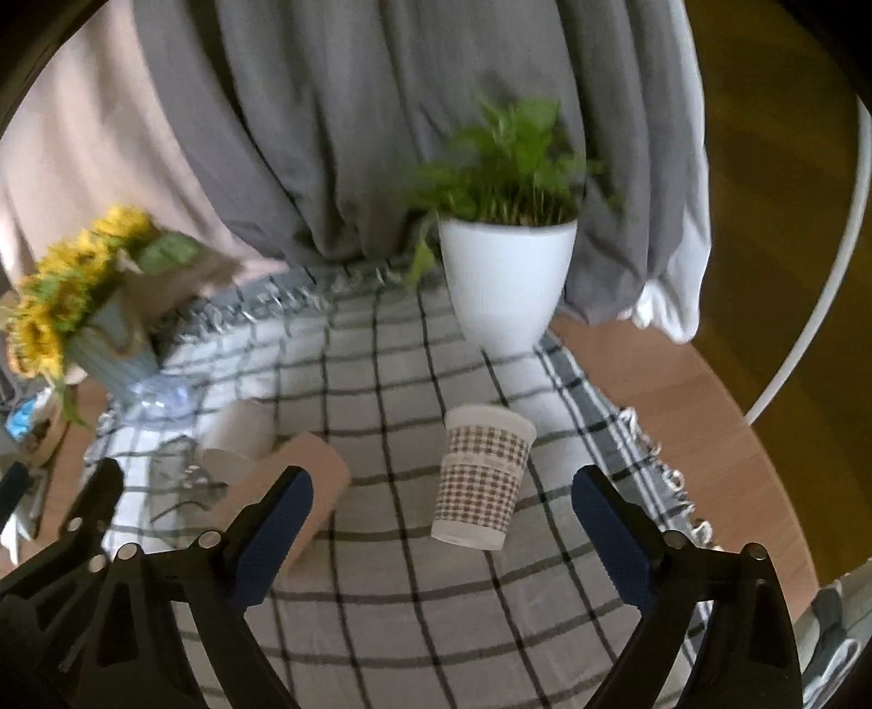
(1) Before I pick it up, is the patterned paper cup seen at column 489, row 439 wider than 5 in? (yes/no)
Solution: no
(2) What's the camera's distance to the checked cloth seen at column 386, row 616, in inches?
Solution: It's about 7.7 in away.
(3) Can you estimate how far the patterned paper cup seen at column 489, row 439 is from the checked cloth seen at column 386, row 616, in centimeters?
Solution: About 15.3 cm apart.
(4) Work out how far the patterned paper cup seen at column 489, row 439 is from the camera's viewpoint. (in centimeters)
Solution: I'd estimate 22.5 cm.
